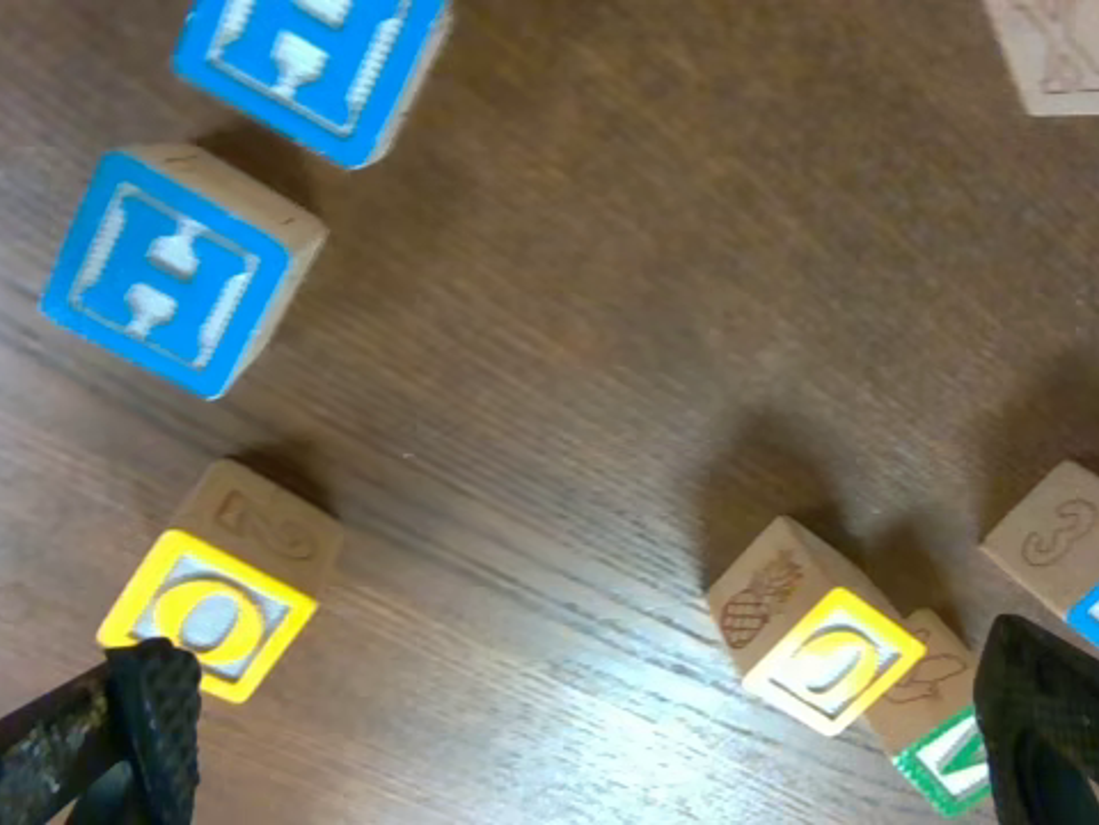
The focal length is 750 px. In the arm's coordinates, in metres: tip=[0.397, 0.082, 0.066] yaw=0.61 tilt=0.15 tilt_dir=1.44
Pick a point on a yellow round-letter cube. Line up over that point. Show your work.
Yellow round-letter cube: at (207, 617)
Going straight down, the gripper lands at: (526, 449)
Error right in the picture: about -0.061 m
Error up in the picture: about -0.019 m
Picture right, in the arm's axes = (cos(yaw), sin(yaw)) = (cos(0.61), sin(0.61)) = (0.820, 0.573)
Picture up, in the arm's axes = (-sin(yaw), cos(yaw)) = (-0.573, 0.820)
Move = error right * picture right + error up * picture up = -0.061 * (0.820, 0.573) + (-0.019) * (-0.573, 0.820) = (-0.039, -0.051) m
Goal = tip + move = (0.397, 0.082) + (-0.039, -0.051) = (0.358, 0.031) m
Length of the move = sqrt((-0.039)^2 + (-0.051)^2) = 0.064 m
Lined up already (within 0.02 m)? 0.064 >= 0.02, so no
